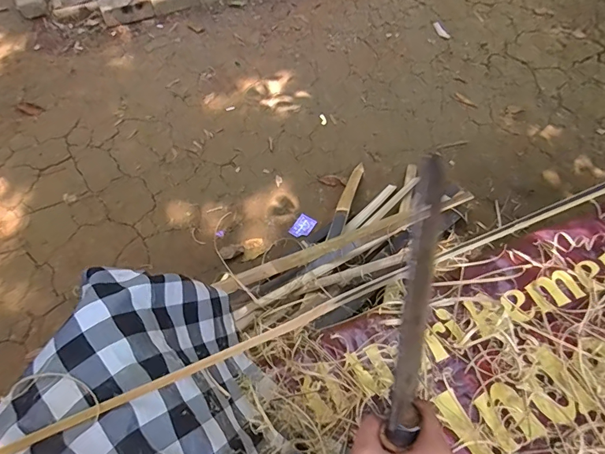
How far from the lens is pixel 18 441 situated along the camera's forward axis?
0.375 meters

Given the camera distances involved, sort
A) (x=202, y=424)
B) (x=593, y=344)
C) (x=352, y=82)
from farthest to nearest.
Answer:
(x=352, y=82)
(x=593, y=344)
(x=202, y=424)

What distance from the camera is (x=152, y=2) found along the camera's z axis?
1729mm

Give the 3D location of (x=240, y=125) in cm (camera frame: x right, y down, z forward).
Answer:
(-22.5, -37.0, 148.0)

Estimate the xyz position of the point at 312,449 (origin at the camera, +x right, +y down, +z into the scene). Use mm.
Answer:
(13, 282, 517)

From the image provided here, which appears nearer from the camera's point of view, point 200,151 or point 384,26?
point 200,151

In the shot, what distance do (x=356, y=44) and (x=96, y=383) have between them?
1627mm

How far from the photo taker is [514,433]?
55.3 centimetres

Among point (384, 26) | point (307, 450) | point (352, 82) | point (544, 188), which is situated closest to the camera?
point (307, 450)

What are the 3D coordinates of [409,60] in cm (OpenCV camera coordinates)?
(43.0, -66.9, 163.8)

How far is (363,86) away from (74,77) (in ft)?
3.715

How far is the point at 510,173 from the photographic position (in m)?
1.349

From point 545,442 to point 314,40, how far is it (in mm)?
1599

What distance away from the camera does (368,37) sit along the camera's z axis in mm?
1703

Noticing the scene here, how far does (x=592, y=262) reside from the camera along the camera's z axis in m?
0.707

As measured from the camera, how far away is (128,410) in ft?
1.242

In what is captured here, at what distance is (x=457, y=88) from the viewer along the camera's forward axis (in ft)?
5.135

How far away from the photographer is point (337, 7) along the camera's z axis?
1.803m

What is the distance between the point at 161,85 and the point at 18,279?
0.860 m

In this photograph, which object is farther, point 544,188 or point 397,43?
point 397,43

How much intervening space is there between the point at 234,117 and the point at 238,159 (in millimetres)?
195

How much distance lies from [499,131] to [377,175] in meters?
0.497

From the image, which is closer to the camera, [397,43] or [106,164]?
[106,164]
